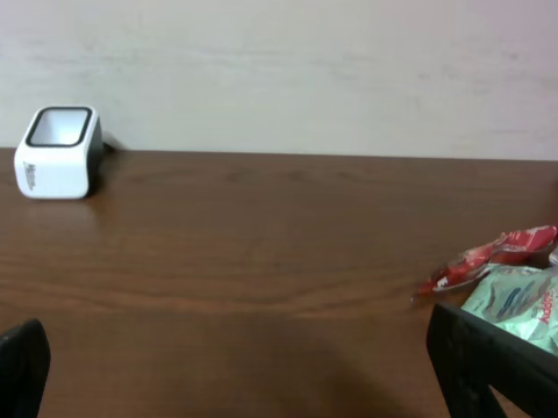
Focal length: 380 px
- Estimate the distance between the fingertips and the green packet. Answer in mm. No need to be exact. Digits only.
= 311
